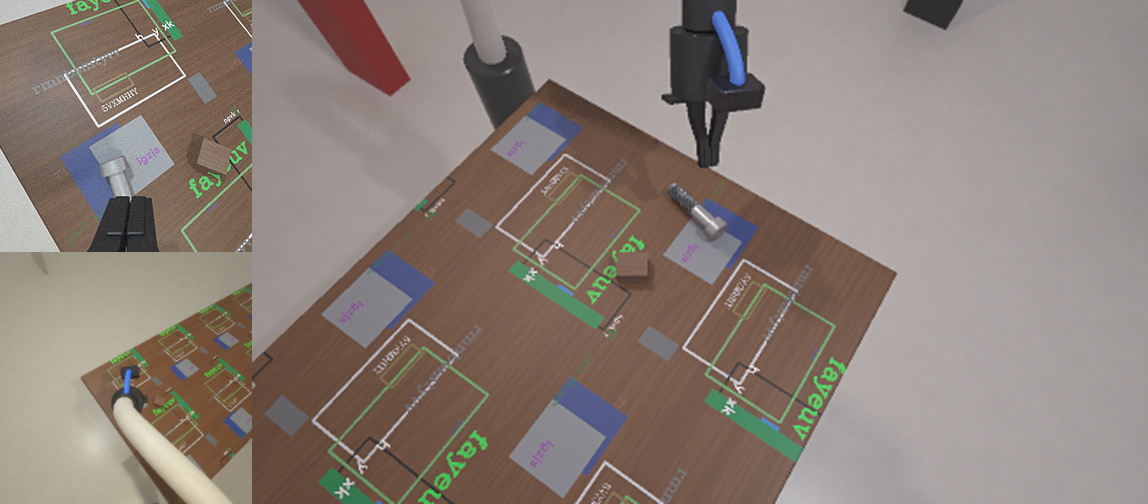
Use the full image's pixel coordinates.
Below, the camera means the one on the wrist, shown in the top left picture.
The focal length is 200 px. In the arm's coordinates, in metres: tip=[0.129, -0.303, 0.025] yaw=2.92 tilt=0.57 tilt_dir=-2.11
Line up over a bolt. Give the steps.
Bolt: pixel (117, 175)
Going straight down, the gripper lands at: (120, 190)
Offset right in the image ~ -0.004 m
Offset up in the image ~ 0.014 m
Image right, in the arm's axes = (cos(yaw), sin(yaw)) = (cos(2.92), sin(2.92)) = (-0.976, 0.220)
Image up, in the arm's axes = (-sin(yaw), cos(yaw)) = (-0.220, -0.976)
Move = offset right * image right + offset up * image up = -0.004 * (-0.976, 0.220) + 0.014 * (-0.220, -0.976) = (0.001, -0.015) m
Target = tip + move = (0.129, -0.303) + (0.001, -0.015) = (0.130, -0.318) m
Length of the move = sqrt(0.001**2 + (-0.015)**2) = 0.015 m
Lined up before the move (within 0.02 m)? 0.015 < 0.02, so yes
